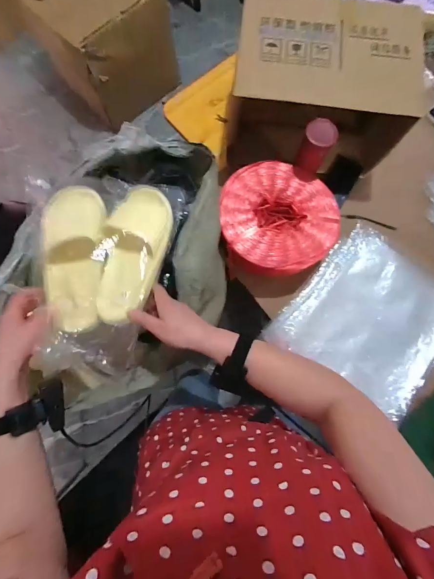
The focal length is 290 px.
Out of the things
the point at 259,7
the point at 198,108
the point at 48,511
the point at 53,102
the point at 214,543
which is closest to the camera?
the point at 214,543

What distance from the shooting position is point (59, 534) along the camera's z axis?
37.4 cm

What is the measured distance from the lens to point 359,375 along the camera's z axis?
2.330 ft

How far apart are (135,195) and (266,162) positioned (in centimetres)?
35.3

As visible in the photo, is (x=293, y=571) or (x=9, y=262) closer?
(x=293, y=571)

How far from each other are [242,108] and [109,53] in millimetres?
956

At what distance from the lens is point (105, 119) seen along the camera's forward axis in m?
1.561

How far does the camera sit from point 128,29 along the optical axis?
1213 mm

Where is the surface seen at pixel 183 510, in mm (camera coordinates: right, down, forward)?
(-28, 187, 257)

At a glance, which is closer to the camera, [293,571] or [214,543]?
[293,571]

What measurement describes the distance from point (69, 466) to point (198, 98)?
159.2 centimetres

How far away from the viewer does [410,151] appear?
2.648ft

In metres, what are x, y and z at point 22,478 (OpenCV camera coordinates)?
(-0.237, 0.228, 0.371)

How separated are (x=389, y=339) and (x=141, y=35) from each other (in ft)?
5.207

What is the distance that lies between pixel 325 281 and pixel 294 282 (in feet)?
0.290

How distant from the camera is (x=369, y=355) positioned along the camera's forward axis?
0.718 metres

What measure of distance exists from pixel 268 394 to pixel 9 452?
33.6 cm

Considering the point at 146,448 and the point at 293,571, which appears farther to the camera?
the point at 146,448

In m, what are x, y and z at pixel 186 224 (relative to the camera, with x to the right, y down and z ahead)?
(-0.057, -0.128, 0.549)

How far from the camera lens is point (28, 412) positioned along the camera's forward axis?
1.319 feet

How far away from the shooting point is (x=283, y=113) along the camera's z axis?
68.5 centimetres

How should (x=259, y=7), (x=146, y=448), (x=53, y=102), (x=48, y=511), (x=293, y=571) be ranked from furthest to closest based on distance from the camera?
(x=53, y=102) > (x=259, y=7) > (x=146, y=448) > (x=48, y=511) > (x=293, y=571)

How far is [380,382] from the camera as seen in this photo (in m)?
0.705
